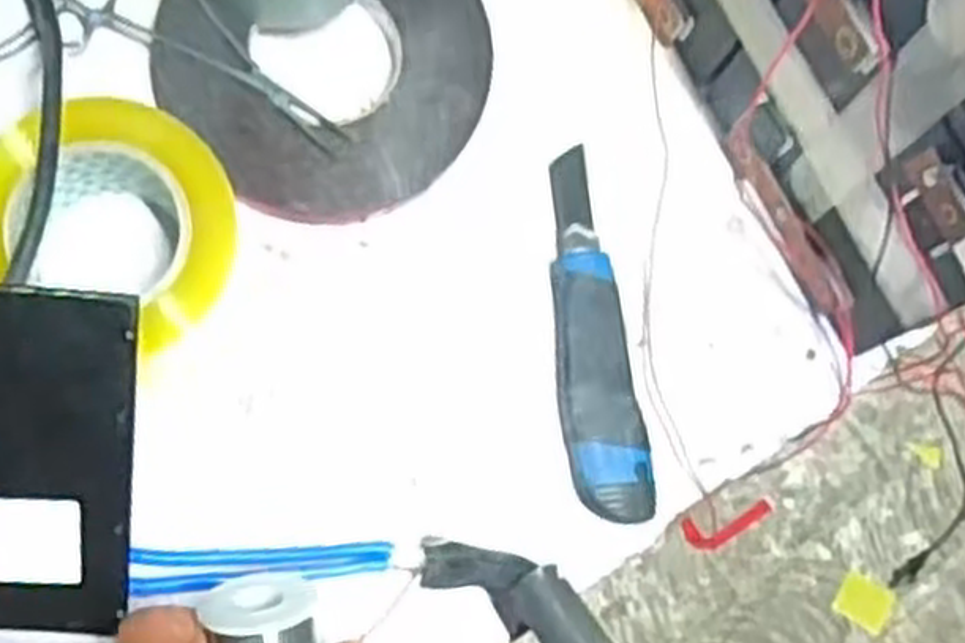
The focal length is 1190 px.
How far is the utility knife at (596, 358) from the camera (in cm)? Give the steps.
Opposite edges: (551, 162), (622, 524)
True size parallel to the image plane ≈ 18.9 cm
Size in the image = √((622 − 551)² + (524 − 162)²) = 369 px
Depth = focal length × true size / size in the image = 1190 × 18.9 / 369 = 61.0 cm
